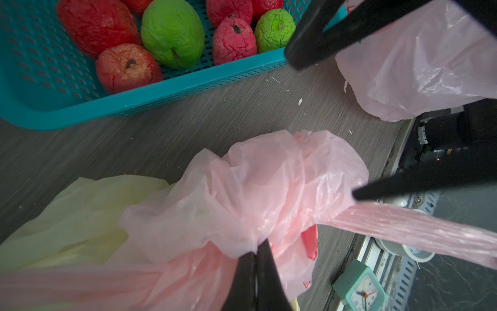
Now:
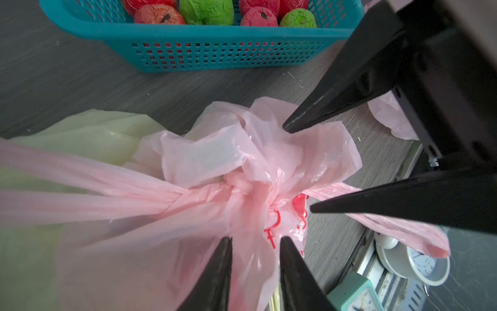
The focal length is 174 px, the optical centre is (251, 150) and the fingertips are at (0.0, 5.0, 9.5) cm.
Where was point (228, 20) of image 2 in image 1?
[199, 44]
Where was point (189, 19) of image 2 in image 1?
[156, 51]
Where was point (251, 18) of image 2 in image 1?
[224, 36]
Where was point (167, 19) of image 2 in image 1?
[132, 64]
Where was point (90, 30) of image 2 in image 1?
[63, 120]
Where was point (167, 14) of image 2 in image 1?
[131, 59]
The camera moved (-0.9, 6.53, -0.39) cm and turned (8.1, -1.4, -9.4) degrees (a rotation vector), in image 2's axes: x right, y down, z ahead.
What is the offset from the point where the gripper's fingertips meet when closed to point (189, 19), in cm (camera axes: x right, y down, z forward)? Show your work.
In image 1: (156, 51)
Lens distortion: small
With the camera's turn undone = (156, 51) rotated by (-8.1, 1.4, 9.4) degrees = (182, 70)
Parallax in y = 70 − 19 = 51 px
Pixels from centre = 70 − 150 = -80 px
Depth = (focal length × move down − pixels from centre × move ahead) / parallax = (174 × 6.53 − (-80) × (-0.39)) / 51 = (1136.22 − 31.2) / 51 = 1105.02 / 51 = 21.7 cm
Right of the camera ≈ -7.8 cm
Down from the camera ≈ -15.3 cm
Offset = (right, down, depth) − fingertips = (-7.8, -15.3, 21.7) − (0.0, 5.0, 9.5) = (-7.8, -20.3, 12.2) cm
Between the fingers? no
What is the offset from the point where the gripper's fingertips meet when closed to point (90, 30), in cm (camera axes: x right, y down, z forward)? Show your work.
In image 1: (63, 120)
Lens distortion: small
With the camera's turn undone = (63, 120) rotated by (-8.1, 1.4, 9.4) degrees = (82, 117)
Parallax in y = 117 − 30 = 87 px
Pixels from centre = 117 − 150 = -33 px
Depth = (focal length × move down − pixels from centre × move ahead) / parallax = (174 × 6.53 − (-33) × (-0.39)) / 87 = (1136.22 − 12.87) / 87 = 1123.35 / 87 = 12.9 cm
Right of the camera ≈ -12.0 cm
Down from the camera ≈ -8.4 cm
Offset = (right, down, depth) − fingertips = (-12.0, -8.4, 12.9) − (0.0, 5.0, 9.5) = (-12.0, -13.4, 3.4) cm
Between the fingers? no
